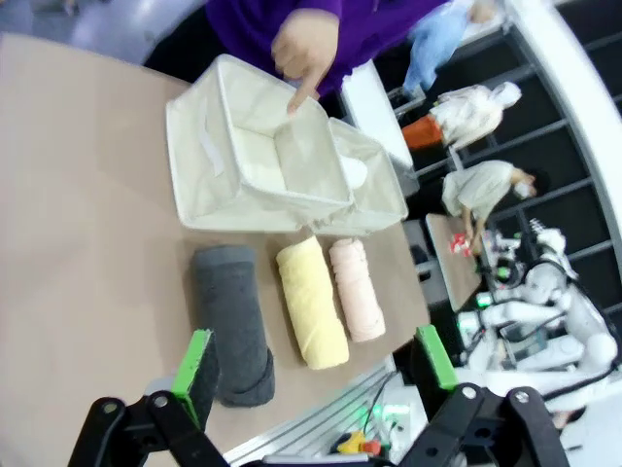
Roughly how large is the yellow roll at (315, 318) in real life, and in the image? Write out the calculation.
True size ≈ 20.6 cm
Endpoints: (296, 244), (329, 367)
Size in pixels = √((329 − 296)² + (367 − 244)²) = 127 px
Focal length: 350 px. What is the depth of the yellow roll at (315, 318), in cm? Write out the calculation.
Depth = focal length × true size / size in pixels = 350 × 20.6 / 127 = 56.8 cm
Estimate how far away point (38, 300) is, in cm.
28.0
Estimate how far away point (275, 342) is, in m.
0.542
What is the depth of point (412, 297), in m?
1.070
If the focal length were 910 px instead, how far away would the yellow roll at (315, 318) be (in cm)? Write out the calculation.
Depth = focal length × true size / size in pixels = 910 × 20.6 / 127 = 147.6 cm
